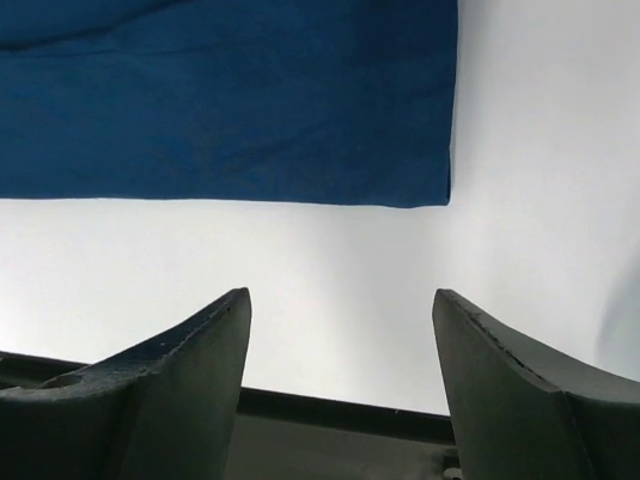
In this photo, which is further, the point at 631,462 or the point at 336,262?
the point at 336,262

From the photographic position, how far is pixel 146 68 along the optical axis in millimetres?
240

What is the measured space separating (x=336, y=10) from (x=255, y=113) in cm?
6.5

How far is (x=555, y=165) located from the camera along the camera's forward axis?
21.5 cm

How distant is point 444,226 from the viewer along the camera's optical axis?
24.8 cm

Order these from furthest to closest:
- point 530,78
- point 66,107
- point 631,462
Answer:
1. point 66,107
2. point 530,78
3. point 631,462

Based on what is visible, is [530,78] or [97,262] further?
[97,262]

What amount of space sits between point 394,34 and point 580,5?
75 mm

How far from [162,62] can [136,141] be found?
51mm

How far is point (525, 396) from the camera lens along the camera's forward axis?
7.5 centimetres

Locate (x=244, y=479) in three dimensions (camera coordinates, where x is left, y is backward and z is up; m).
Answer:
(0.072, -0.439, -0.230)

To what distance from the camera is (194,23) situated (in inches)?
8.62

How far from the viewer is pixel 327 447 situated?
14.81 inches

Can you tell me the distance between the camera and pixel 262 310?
12.54 inches

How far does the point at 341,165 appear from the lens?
0.242 m

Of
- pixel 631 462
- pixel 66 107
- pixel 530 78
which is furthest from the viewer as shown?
pixel 66 107

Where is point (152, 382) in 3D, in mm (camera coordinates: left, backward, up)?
(27, -76, -23)

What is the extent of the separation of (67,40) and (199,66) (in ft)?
0.232

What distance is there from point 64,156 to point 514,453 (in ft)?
0.953

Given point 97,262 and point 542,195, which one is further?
point 97,262

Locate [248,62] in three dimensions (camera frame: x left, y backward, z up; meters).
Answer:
(0.035, -0.226, 0.085)

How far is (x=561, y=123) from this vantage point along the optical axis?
0.204 metres
